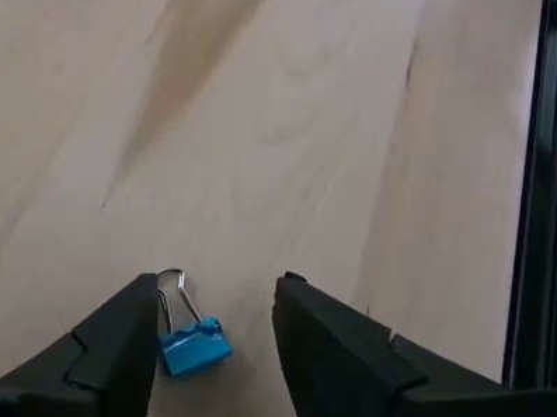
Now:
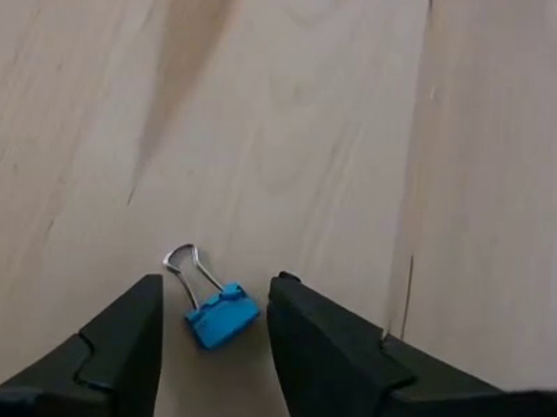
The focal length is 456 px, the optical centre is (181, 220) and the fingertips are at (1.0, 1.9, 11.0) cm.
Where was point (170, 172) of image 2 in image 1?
[147, 190]
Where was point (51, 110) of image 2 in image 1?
[38, 108]
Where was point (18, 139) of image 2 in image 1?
[0, 132]
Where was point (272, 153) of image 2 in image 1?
[249, 186]
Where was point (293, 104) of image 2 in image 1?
[275, 143]
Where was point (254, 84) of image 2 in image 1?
[240, 119]
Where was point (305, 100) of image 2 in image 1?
[285, 141]
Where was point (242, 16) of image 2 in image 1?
[236, 54]
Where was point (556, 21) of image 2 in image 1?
[513, 114]
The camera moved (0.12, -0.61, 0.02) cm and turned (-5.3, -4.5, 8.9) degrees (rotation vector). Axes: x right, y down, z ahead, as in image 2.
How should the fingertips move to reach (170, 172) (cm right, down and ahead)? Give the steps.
In image 1: (147, 190)
Lens distortion: small
Without the rotation = (147, 190) rotated by (5.3, 4.5, -8.9) degrees = (175, 150)
Shift in y = 150 - 172 = -22 px
Pixels from centre = 150 - 220 = -70 px
Depth = (focal length × move down - pixels from centre × move ahead) / shift = (456 × (-0.61) - (-70) × 0.02) / (-22) = (-278.16 - (-1.4)) / (-22) = -276.76 / (-22) = 12.6 cm
Right of the camera = (x - centre x) × depth / focal length = (170 - 181) × 12.6 / 456 = -0.3 cm
Down from the camera = (y - centre y) × depth / focal length = (172 - 220) × 12.6 / 456 = -1.3 cm
From the fingertips = (right, down, depth) - fingertips = (-0.3, -1.3, 12.6) - (1.0, 1.9, 11.0) = (-1.3, -3.2, 1.6) cm
Between the fingers? no
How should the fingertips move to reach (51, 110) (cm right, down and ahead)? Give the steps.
In image 1: (38, 108)
Lens distortion: small
Without the rotation = (38, 108) rotated by (5.3, 4.5, -8.9) degrees = (55, 86)
Shift in y = 86 - 110 = -24 px
Pixels from centre = 86 - 220 = -134 px
Depth = (focal length × move down - pixels from centre × move ahead) / shift = (456 × (-0.61) - (-134) × 0.02) / (-24) = (-278.16 - (-2.68)) / (-24) = -275.48 / (-24) = 11.5 cm
Right of the camera = (x - centre x) × depth / focal length = (51 - 181) × 11.5 / 456 = -3.3 cm
Down from the camera = (y - centre y) × depth / focal length = (110 - 220) × 11.5 / 456 = -2.8 cm
From the fingertips = (right, down, depth) - fingertips = (-3.3, -2.8, 11.5) - (1.0, 1.9, 11.0) = (-4.3, -4.7, 0.5) cm
Between the fingers? no
